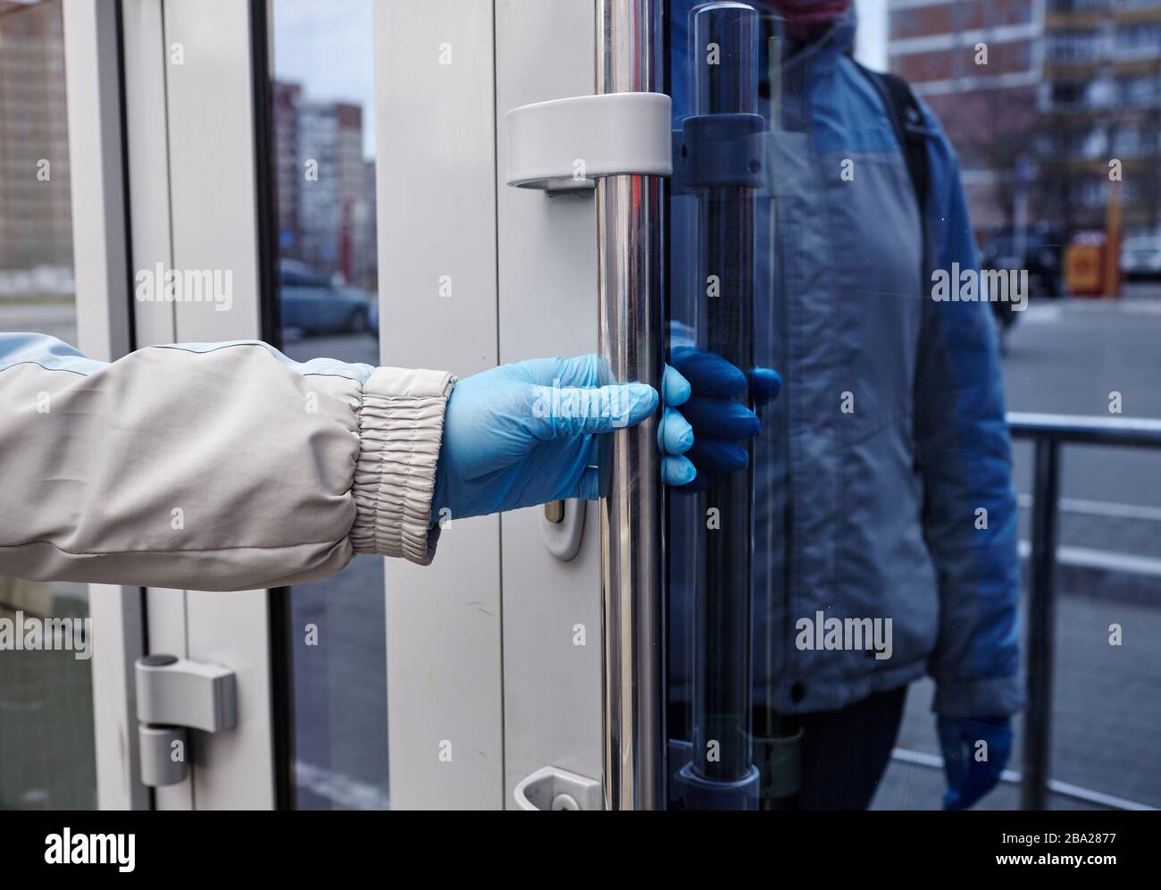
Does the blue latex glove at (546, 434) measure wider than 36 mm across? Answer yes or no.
Yes

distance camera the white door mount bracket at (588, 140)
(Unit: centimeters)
~86.5 cm

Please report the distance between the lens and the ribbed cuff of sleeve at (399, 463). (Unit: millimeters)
~920 mm

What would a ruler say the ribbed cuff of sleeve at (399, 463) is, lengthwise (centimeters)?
~10.6 cm

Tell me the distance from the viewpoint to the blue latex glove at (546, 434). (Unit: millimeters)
~951 mm

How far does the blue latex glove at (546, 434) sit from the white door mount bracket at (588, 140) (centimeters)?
~18.0 cm

